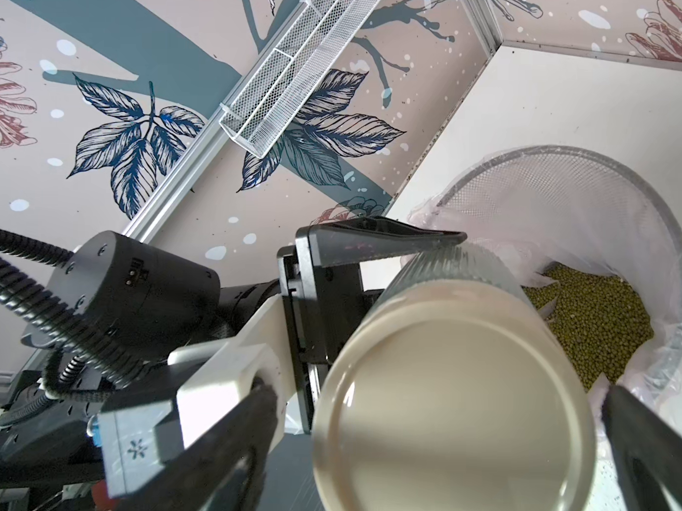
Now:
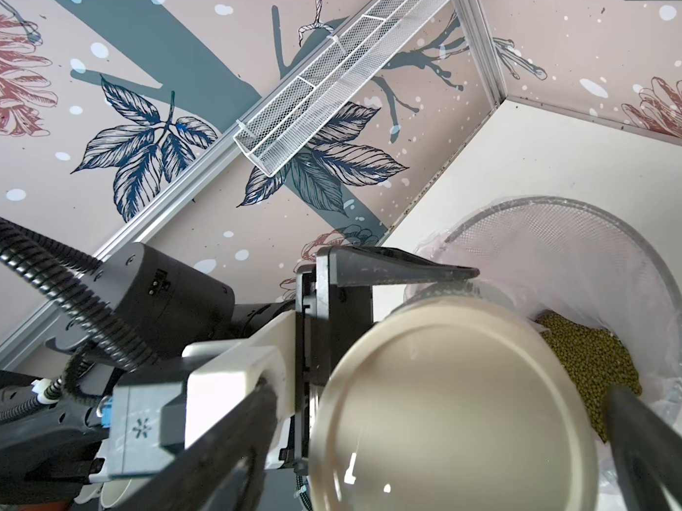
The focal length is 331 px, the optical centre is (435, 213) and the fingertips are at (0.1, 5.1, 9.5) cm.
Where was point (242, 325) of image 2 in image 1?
[230, 308]
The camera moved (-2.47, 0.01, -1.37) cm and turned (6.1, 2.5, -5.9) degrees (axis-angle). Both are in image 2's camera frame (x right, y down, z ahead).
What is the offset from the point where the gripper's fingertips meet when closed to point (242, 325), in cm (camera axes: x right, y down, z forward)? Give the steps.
In image 1: (230, 308)
Lens distortion: small
With the camera's turn undone = (230, 308) rotated by (-6.1, -2.5, 5.9) degrees = (191, 327)
Shift in x = 191 - 242 = -51 px
Pixels from centre = 191 - 435 = -244 px
Depth = (focal length * move right - pixels from centre * move ahead) / shift = (331 * (-2.47) - (-244) * (-1.37)) / (-51) = (-817.57 - 334.28) / (-51) = -1151.85 / (-51) = 22.6 cm
Right of the camera: about -13.3 cm
Down from the camera: about 7.1 cm
From the fingertips = (right, down, depth) - fingertips = (-13.3, 7.1, 22.6) - (0.1, 5.1, 9.5) = (-13.4, 2.0, 13.1) cm
Between the fingers? no
